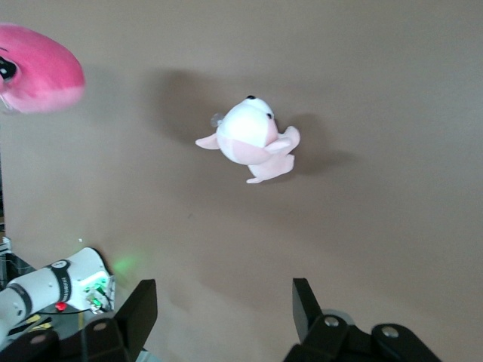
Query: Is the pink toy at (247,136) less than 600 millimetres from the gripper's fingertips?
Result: yep
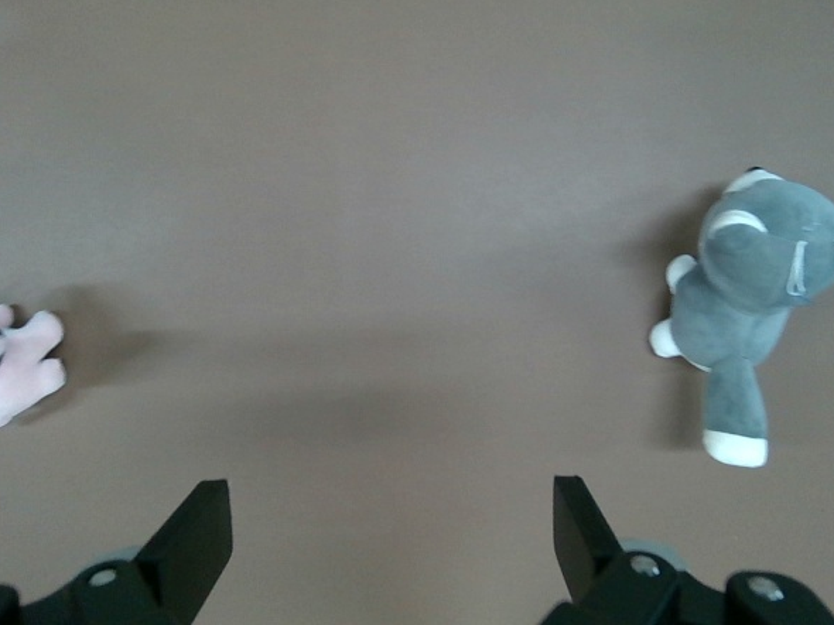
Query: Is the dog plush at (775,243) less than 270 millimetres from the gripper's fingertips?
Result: nope
